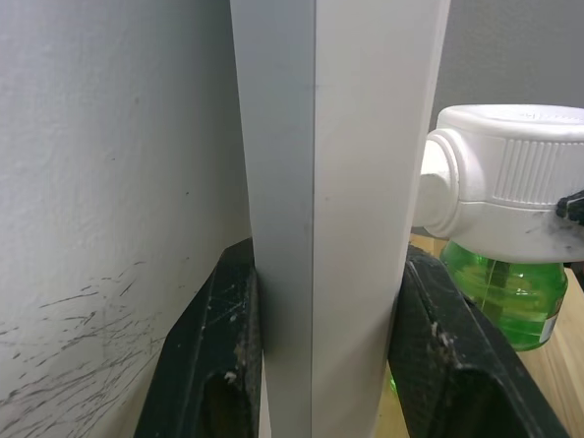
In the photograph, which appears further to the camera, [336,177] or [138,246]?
[138,246]

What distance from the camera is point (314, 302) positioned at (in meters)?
0.069

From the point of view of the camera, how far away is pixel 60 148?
7.4 centimetres

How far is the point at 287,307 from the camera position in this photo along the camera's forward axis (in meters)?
0.073

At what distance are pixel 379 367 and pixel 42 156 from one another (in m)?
0.079

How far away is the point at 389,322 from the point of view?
76mm

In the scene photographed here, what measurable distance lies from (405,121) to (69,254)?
0.233 ft

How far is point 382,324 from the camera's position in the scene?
0.249 ft

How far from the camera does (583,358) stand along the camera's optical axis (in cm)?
37.7

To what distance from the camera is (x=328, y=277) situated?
6.7cm

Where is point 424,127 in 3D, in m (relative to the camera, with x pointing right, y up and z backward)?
(0.021, 0.015, -0.063)

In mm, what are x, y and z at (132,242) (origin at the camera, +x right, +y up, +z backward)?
(-40, -6, -96)

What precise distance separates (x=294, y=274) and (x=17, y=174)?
5.2 cm

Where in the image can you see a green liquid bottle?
[503,294]

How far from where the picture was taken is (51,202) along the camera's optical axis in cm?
7.5

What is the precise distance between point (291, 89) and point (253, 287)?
0.036m

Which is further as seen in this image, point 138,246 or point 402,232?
point 138,246
